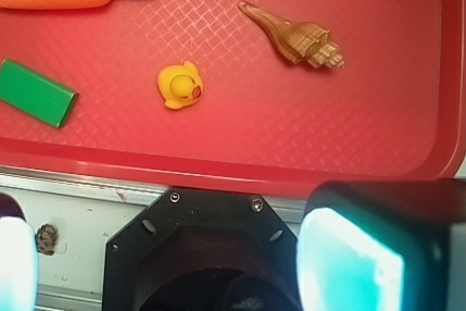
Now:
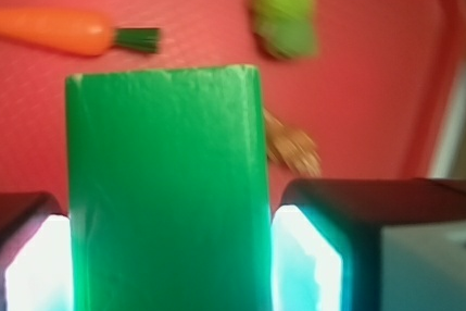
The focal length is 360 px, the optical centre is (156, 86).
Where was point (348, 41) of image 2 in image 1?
out of view
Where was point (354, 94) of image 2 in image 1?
out of view
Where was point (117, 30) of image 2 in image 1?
out of view
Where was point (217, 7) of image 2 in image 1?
out of view
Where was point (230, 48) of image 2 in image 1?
out of view
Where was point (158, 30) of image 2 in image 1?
out of view
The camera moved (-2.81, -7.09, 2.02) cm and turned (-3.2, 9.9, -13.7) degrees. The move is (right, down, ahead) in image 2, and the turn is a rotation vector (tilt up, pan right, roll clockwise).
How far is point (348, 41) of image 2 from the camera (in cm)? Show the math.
Same point in image 1: out of view, so can't triangulate
Depth ≈ 28.3 cm
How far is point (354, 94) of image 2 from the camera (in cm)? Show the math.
Same point in image 1: out of view, so can't triangulate
Depth ≈ 28.4 cm
